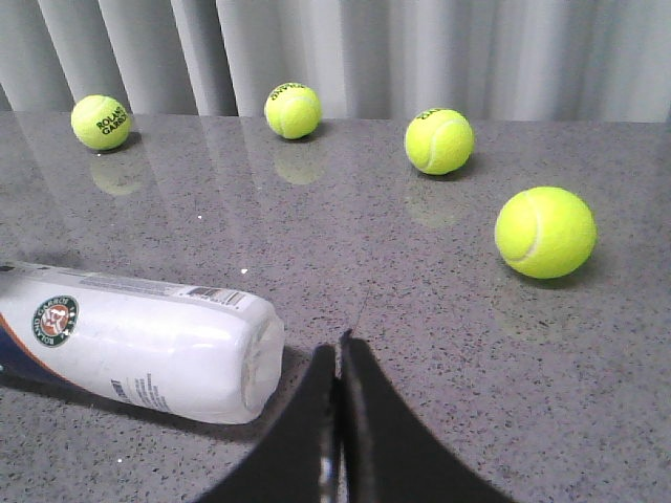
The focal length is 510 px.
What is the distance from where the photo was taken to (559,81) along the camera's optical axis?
0.611 metres

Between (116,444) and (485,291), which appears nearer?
(116,444)

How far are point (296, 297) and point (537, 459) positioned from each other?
0.636 feet

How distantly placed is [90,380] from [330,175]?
1.104ft

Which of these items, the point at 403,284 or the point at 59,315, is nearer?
the point at 59,315

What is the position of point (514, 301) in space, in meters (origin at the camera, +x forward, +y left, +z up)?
(0.366, -0.129, -0.044)

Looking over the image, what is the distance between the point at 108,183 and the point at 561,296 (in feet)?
1.571

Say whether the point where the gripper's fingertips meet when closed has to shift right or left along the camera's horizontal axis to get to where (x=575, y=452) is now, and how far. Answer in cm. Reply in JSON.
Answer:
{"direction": "right", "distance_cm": 12.3}

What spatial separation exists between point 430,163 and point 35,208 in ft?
1.359

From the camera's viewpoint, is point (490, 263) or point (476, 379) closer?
point (476, 379)

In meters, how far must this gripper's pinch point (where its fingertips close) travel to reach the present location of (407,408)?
0.033

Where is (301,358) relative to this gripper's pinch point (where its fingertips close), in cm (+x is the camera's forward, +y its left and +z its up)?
(22.3, 2.3, -4.7)

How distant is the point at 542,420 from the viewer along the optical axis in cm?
28.7

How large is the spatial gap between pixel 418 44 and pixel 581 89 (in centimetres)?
20.2

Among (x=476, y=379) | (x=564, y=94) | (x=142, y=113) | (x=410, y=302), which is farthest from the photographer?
(x=142, y=113)

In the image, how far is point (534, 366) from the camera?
31.8cm

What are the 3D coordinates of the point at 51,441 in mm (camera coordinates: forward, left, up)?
(306, 165, -119)

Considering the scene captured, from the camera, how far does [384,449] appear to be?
7.3 cm

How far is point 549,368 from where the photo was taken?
12.45 inches

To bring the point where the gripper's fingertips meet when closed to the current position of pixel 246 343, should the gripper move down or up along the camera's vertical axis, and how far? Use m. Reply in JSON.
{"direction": "down", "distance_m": 0.021}

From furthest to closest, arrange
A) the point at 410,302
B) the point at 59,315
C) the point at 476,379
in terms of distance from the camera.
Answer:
the point at 410,302 > the point at 476,379 > the point at 59,315

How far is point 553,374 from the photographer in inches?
12.27

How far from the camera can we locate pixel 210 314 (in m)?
0.272

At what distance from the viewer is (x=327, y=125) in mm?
667

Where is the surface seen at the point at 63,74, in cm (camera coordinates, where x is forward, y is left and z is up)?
(82.8, 42.7, 26.1)

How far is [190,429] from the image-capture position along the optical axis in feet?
0.996
